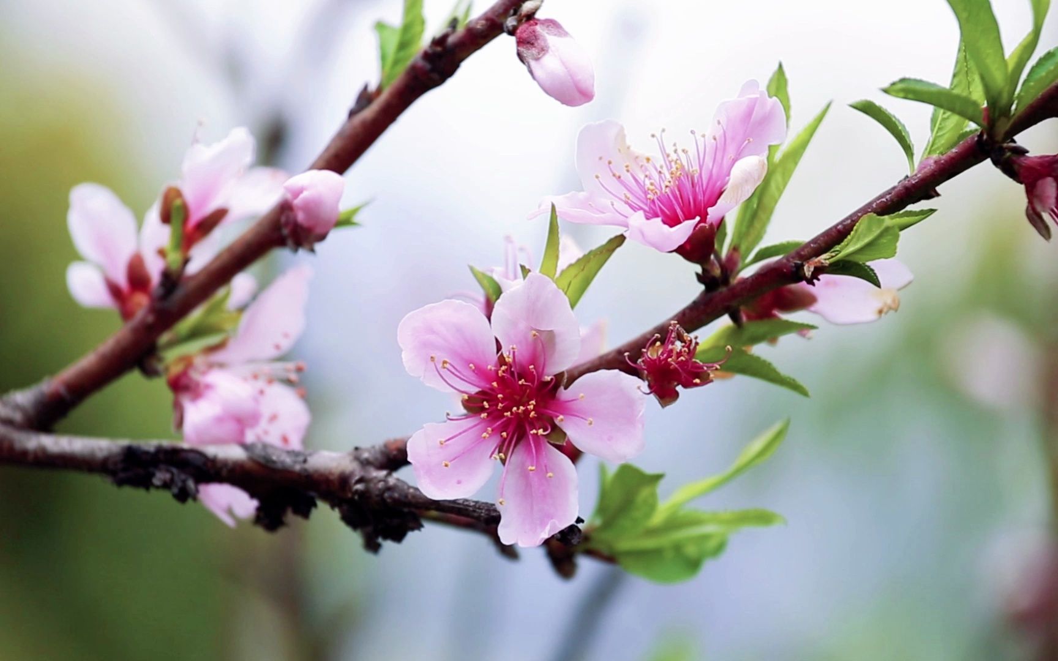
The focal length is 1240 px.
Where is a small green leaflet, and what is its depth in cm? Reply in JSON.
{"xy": [771, 190], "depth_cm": 18.7}
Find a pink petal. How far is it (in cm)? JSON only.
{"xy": [536, 493], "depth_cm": 16.8}
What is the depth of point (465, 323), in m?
0.173
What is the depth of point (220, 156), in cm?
22.4
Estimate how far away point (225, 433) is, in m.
0.213
